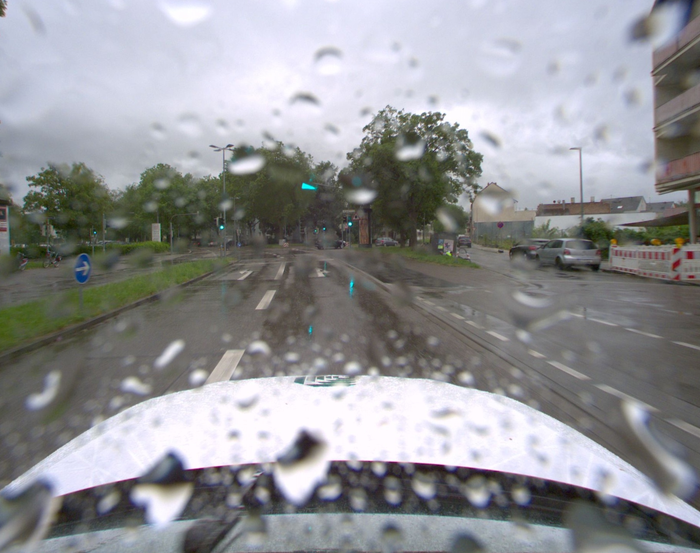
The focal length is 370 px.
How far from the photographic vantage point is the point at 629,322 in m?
6.50

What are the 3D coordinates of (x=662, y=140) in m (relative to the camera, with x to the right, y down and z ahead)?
(16.40, -7.19, 20.47)

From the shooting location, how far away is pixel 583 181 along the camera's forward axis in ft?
80.7

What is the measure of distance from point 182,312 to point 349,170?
21.6m

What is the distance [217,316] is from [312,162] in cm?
6908

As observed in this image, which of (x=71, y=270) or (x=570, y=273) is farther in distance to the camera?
(x=570, y=273)

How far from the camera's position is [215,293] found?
10.7 meters

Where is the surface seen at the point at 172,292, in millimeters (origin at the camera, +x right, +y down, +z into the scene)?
(-5581, 479, 11293)

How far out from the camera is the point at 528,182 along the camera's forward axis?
3513cm

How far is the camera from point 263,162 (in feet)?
213

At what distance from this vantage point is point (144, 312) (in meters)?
7.72

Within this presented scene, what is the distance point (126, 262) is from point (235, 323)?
287cm

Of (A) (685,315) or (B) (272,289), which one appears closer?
(A) (685,315)

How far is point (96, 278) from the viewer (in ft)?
23.6

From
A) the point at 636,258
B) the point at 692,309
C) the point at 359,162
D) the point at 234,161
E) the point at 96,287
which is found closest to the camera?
the point at 692,309

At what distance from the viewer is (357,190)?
33065 mm

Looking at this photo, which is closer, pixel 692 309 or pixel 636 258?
pixel 692 309

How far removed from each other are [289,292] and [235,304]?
202 cm

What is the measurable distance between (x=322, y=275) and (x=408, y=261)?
7464mm

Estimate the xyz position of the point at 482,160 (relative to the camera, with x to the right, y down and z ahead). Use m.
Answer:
(8.97, -7.88, 25.62)

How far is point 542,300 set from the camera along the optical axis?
8628 mm

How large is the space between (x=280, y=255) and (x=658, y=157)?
85.6ft

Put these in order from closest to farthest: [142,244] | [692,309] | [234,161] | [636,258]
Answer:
[692,309], [636,258], [142,244], [234,161]
